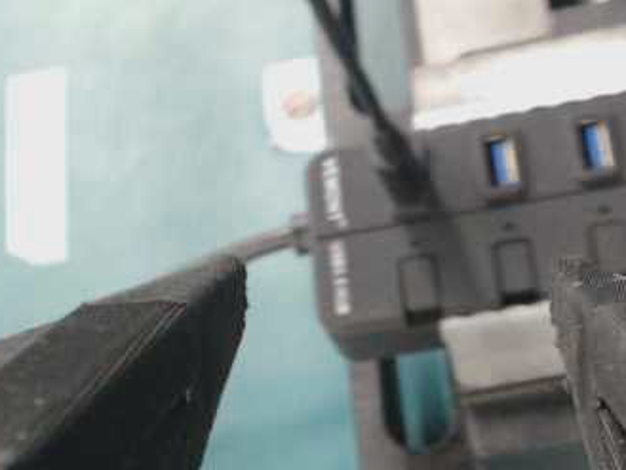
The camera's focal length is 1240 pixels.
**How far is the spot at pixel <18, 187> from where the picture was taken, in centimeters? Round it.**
36cm

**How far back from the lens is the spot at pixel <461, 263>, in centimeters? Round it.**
26cm

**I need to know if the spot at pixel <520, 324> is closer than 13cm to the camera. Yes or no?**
No

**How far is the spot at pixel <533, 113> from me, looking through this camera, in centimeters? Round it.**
27cm

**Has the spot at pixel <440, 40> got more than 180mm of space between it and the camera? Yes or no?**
Yes

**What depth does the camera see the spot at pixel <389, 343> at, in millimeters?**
271mm

